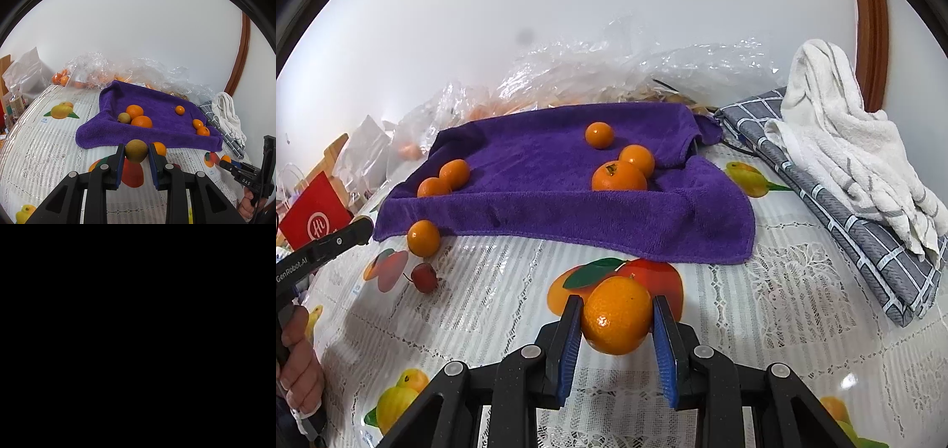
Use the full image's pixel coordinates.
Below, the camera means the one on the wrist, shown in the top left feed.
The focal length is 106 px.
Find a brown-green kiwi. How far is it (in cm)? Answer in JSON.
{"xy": [136, 150], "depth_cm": 10.9}
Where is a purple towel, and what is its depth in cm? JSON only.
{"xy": [155, 132], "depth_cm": 18.3}
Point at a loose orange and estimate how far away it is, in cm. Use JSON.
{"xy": [160, 148], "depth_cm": 16.6}
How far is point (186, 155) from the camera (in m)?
0.21
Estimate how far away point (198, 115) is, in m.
0.35
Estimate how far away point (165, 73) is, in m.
0.39
